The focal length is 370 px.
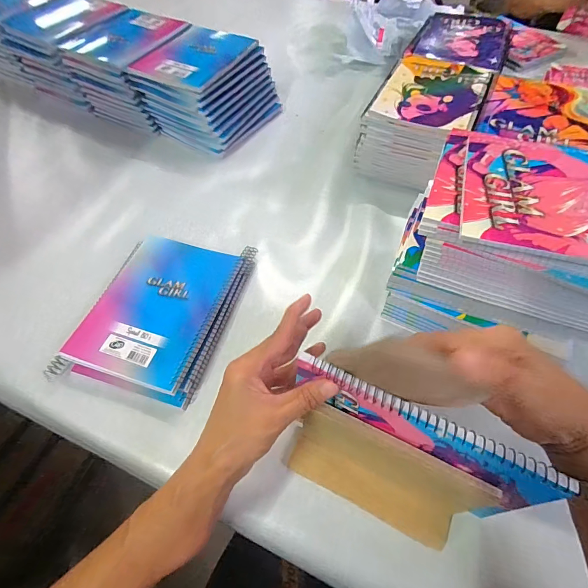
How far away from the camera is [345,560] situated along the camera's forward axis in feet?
1.11

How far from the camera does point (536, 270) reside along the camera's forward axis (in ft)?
1.02

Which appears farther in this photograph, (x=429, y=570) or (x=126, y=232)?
(x=126, y=232)

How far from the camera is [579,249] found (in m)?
0.29

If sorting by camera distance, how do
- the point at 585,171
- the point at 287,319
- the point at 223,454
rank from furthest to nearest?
the point at 585,171, the point at 287,319, the point at 223,454

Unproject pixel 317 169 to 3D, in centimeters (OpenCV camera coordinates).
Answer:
(4.1, -22.2, 65.5)

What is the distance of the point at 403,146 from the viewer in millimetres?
561

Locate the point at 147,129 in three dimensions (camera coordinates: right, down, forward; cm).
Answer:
(-28.4, -31.9, 71.1)

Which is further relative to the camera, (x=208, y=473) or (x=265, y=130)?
(x=265, y=130)

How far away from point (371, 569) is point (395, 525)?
1.68 inches

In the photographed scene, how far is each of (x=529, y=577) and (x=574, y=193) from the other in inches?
13.68

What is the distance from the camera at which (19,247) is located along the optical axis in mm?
522

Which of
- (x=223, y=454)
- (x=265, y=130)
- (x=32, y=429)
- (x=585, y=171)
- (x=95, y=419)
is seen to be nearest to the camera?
(x=223, y=454)

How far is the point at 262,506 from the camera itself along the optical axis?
35.8 centimetres

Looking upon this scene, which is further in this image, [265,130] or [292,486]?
[265,130]

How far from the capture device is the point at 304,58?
0.90 metres

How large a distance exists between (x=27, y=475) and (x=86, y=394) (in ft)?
2.09

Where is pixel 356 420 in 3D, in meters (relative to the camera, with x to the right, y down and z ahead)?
(0.051, 0.103, 0.298)

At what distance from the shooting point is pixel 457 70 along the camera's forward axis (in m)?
0.62

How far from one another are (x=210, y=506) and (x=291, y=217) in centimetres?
43.6

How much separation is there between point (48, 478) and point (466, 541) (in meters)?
0.96

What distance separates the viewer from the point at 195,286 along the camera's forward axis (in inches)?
19.02

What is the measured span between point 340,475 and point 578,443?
0.694 feet
